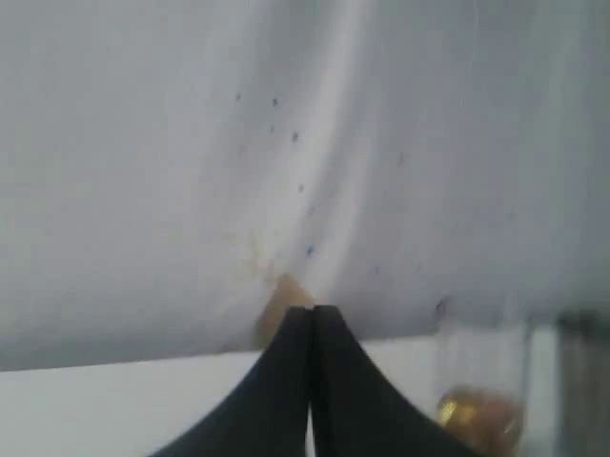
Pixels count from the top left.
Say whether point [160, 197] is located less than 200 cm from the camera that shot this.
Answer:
yes
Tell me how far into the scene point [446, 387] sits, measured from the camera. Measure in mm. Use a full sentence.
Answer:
Measured from the camera, point [446, 387] is 461 mm away.
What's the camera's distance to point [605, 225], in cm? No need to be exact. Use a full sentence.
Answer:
Measured from the camera, point [605, 225] is 79 cm away.
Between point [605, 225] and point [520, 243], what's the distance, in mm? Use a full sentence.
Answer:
In the real scene, point [605, 225] and point [520, 243] are separated by 141 mm, point to point.
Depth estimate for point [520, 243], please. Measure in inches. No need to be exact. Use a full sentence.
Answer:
The z-distance from the camera to point [520, 243] is 31 in.
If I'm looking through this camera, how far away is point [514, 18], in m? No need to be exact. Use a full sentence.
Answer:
Point [514, 18] is at a depth of 0.73 m.
